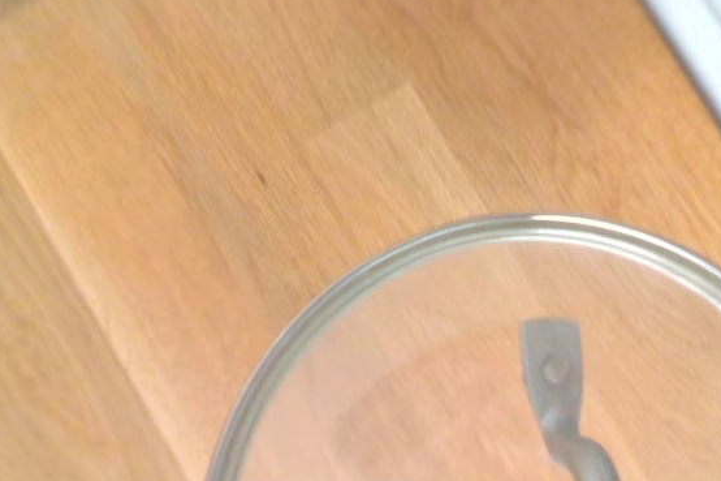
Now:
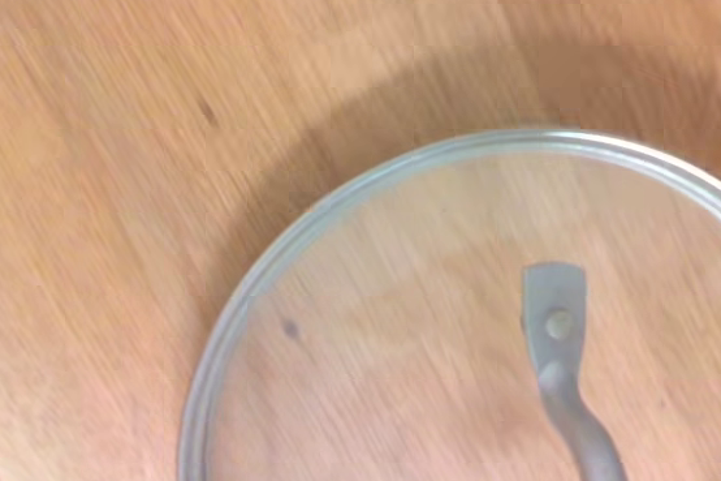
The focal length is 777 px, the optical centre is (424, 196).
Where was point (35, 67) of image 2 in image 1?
[167, 161]
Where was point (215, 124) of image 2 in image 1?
[264, 183]
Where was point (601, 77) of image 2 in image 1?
[487, 136]
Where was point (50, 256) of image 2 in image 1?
[176, 266]
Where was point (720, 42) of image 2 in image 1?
[556, 109]
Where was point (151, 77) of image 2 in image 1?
[229, 161]
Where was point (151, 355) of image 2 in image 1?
[235, 322]
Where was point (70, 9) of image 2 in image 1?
[185, 129]
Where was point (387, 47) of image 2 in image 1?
[358, 132]
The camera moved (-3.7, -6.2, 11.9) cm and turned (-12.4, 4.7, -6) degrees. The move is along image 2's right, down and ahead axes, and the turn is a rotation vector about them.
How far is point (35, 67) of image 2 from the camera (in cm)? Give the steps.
In image 1: (167, 161)
Lens distortion: small
Corrected for the turn = (167, 161) rotated by (12.4, -4.7, 6) degrees = (97, -48)
Shift in y = -48 − 67 = -115 px
Pixels from centre = -48 − 196 = -244 px
Depth = (focal length × move down − pixels from centre × move ahead) ÷ shift = (777 × (-6.2) − (-244) × 11.9) ÷ (-115) = (-4817.4 − (-2903.6)) ÷ (-115) = -1913.8 ÷ (-115) = 16.6 cm
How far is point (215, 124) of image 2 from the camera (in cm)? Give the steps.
In image 1: (264, 183)
Lens distortion: small
Corrected for the turn = (264, 183) rotated by (12.4, -4.7, 6) degrees = (202, -12)
Shift in y = -12 − 124 = -136 px
Pixels from centre = -12 − 196 = -208 px
Depth = (focal length × move down − pixels from centre × move ahead) ÷ shift = (777 × (-6.2) − (-208) × 11.9) ÷ (-136) = (-4817.4 − (-2475.2)) ÷ (-136) = -2342.2 ÷ (-136) = 17.2 cm
